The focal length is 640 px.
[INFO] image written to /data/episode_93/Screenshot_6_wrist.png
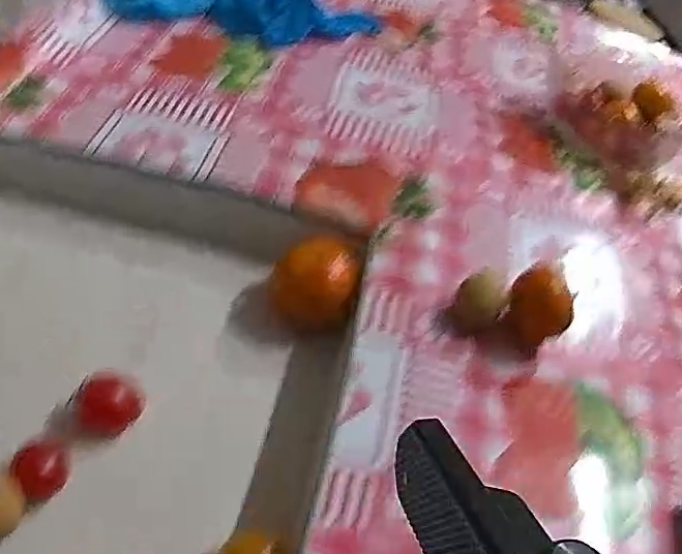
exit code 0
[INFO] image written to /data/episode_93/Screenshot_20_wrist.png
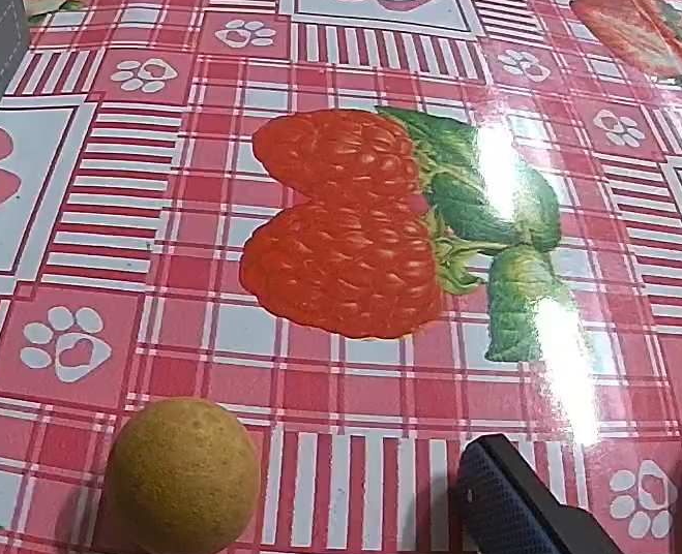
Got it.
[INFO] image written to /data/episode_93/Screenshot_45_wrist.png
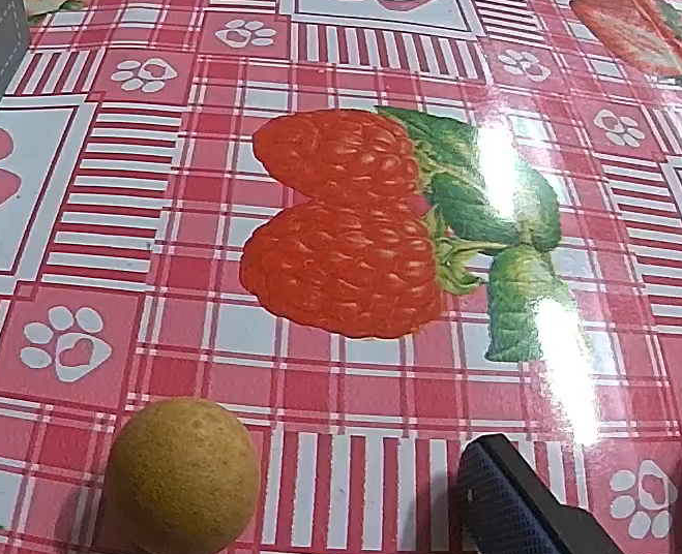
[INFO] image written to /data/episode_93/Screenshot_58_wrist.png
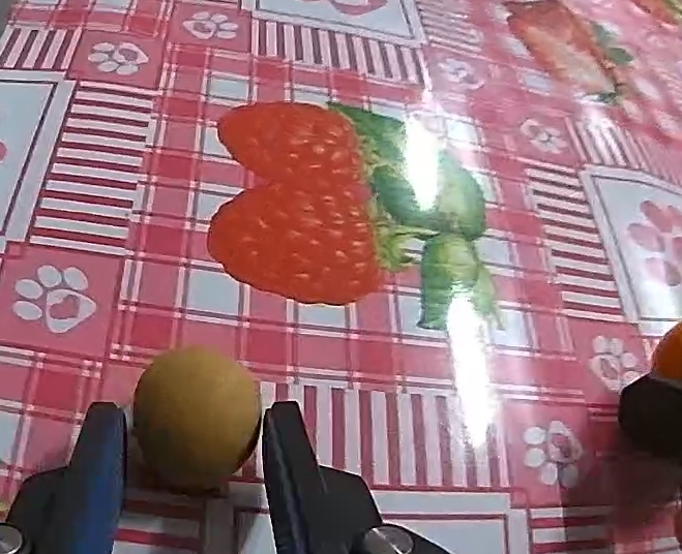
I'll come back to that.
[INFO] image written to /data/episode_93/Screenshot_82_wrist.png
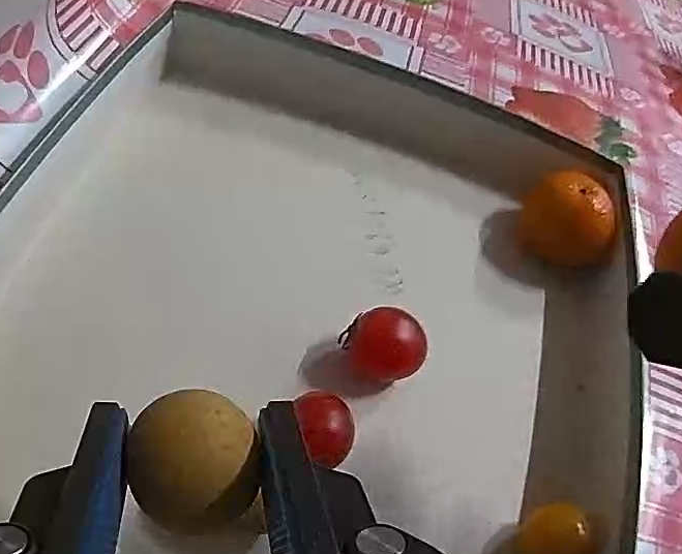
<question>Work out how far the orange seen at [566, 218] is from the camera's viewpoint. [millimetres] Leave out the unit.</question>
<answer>237</answer>
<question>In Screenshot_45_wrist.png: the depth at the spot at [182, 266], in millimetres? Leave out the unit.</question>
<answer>142</answer>
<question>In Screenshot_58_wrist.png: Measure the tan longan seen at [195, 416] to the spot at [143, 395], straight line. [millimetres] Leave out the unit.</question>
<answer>11</answer>
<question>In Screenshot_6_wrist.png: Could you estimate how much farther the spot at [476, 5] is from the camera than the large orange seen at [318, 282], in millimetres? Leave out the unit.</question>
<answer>340</answer>
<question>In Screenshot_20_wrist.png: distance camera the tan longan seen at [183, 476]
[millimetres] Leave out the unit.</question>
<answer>91</answer>
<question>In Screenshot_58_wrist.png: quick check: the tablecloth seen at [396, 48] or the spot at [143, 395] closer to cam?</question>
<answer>spot at [143, 395]</answer>
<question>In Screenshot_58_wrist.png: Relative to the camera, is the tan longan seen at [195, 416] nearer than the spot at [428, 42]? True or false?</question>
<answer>true</answer>
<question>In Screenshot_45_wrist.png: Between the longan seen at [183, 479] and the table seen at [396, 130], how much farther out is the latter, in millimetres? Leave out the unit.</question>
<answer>89</answer>
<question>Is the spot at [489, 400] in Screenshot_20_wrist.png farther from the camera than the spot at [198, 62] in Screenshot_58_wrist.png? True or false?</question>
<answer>false</answer>
